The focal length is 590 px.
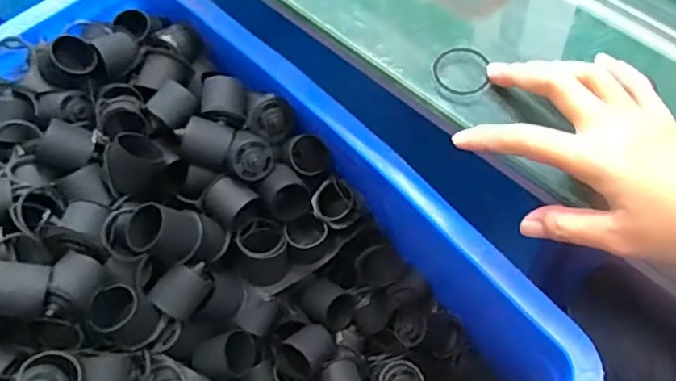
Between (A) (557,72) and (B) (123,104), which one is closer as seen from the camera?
(A) (557,72)

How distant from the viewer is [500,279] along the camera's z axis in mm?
345

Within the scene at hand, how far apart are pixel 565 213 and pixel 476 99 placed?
0.284 feet

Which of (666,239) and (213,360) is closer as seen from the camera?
(666,239)

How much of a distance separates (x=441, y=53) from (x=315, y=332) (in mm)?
228

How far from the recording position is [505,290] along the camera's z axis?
342mm

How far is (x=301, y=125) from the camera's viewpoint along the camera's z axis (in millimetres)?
463

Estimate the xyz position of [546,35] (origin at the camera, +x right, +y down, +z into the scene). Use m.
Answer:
(0.402, -0.297, 1.075)

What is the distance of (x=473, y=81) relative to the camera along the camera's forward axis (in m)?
0.34

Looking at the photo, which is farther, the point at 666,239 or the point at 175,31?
the point at 175,31

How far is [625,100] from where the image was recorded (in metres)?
0.28

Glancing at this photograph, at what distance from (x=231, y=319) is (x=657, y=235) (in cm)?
29.7

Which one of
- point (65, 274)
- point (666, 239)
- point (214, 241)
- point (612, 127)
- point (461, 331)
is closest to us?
point (666, 239)

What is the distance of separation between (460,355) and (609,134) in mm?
263

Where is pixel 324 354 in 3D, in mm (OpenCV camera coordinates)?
(-6, 120, 444)

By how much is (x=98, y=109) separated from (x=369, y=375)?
28.3 cm

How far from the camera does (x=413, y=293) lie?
468 millimetres

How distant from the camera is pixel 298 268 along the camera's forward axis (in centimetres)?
45.2

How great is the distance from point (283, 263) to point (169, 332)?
0.291ft

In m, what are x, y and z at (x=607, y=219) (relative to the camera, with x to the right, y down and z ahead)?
(0.128, 0.014, 0.265)

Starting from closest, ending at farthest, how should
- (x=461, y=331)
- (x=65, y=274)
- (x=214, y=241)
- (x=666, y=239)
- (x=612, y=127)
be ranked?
(x=666, y=239) → (x=612, y=127) → (x=65, y=274) → (x=214, y=241) → (x=461, y=331)

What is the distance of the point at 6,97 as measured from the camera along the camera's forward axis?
1.513ft

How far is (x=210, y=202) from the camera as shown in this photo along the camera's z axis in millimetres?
435
